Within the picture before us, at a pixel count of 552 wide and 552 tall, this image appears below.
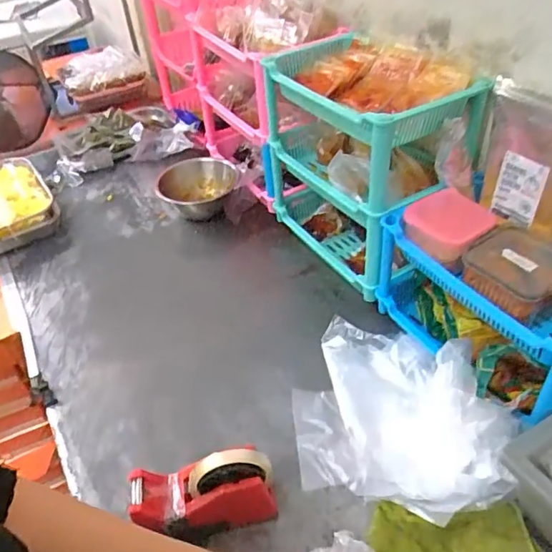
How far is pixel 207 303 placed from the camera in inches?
36.92

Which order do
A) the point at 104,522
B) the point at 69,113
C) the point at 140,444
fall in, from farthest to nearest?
the point at 69,113 → the point at 140,444 → the point at 104,522

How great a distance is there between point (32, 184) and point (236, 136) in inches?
19.25

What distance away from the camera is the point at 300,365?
0.78m

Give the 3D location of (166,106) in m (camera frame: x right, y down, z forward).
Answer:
(-0.335, -0.521, 1.567)

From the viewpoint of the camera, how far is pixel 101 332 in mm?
893

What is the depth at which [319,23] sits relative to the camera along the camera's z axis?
916 millimetres

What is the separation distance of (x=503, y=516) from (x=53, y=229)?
1014mm

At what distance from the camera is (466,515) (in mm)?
547

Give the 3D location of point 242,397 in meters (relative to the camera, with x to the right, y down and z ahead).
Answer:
(-0.050, 0.178, 0.747)

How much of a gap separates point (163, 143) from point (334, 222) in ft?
1.98

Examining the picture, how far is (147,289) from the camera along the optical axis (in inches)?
38.74

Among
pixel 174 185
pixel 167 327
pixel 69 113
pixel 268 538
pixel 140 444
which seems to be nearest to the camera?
pixel 268 538

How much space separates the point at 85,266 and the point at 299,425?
571 mm

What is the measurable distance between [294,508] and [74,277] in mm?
620

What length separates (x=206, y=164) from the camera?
1.17m

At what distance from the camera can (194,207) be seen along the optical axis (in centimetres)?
110.0

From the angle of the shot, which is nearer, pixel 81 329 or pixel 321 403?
pixel 321 403

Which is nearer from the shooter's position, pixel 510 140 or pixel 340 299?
pixel 510 140

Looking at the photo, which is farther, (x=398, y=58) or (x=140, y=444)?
(x=398, y=58)

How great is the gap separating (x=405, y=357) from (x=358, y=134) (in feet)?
1.08

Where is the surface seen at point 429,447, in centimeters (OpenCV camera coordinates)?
(19.5, 21.9, 65.0)

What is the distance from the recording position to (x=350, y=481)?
63.5cm
